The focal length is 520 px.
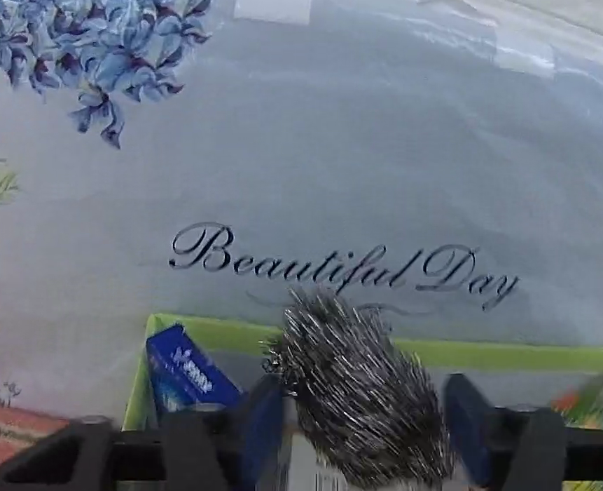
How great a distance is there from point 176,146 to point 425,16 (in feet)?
0.38

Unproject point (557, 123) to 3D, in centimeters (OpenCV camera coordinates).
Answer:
(11.5, -5.7, 21.2)

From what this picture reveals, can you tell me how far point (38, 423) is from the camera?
288 mm

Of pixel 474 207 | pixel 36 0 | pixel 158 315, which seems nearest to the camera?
pixel 36 0

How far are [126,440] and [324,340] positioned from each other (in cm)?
7.2

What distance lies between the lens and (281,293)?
252 mm

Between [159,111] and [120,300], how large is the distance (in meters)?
0.10

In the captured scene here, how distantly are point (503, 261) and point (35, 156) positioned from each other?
23.0 centimetres

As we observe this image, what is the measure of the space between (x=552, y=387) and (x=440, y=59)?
20.8cm

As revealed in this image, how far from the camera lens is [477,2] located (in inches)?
8.12

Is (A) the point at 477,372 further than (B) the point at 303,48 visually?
Yes

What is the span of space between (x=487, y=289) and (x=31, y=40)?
24.7 cm

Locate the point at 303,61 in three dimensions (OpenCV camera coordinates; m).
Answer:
(0.000, -0.073, 0.199)

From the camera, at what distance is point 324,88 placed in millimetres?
204

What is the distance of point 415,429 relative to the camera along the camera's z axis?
0.13 metres

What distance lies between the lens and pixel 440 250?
0.24m

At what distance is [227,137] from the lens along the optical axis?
0.697 feet

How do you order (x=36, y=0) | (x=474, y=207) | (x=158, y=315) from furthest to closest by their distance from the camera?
(x=158, y=315), (x=474, y=207), (x=36, y=0)

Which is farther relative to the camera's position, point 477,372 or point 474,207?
point 477,372

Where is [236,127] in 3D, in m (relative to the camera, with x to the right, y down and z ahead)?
(-0.027, -0.048, 0.210)

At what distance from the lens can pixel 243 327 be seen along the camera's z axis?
257 millimetres

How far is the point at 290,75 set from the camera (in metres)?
0.20

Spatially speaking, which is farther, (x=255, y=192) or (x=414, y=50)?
(x=255, y=192)
